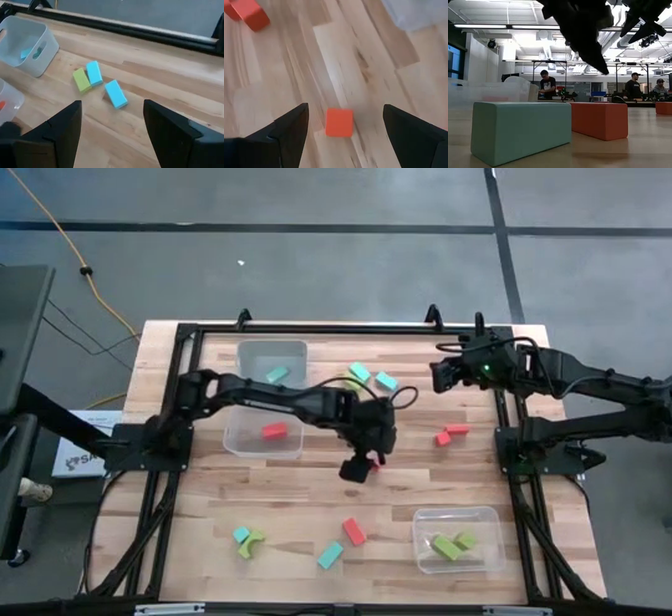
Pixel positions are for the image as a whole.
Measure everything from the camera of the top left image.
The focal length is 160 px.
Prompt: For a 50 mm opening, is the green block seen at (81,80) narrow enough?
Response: Yes

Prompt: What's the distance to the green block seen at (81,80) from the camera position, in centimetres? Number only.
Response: 40.0

